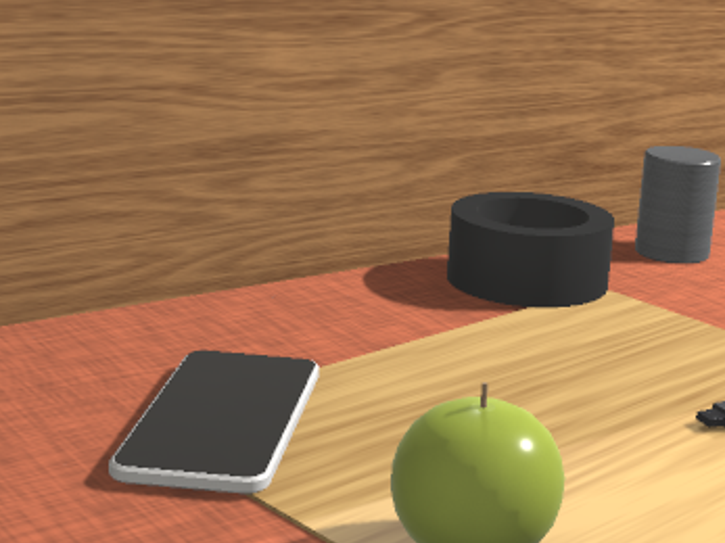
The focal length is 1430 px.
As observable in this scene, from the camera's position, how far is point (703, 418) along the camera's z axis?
0.739 meters

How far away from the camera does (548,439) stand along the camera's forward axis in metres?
0.586

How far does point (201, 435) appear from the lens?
2.266 feet

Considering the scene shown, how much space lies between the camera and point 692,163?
100.3cm

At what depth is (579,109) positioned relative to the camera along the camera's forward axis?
4.368 feet

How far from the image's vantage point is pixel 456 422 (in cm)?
57.8

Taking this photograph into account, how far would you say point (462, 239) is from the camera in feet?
3.047

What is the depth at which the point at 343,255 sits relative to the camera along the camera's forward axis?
4.017 feet

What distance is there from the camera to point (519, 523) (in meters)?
0.567

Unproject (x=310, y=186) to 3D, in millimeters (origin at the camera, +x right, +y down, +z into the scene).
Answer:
(-42, -70, 1185)
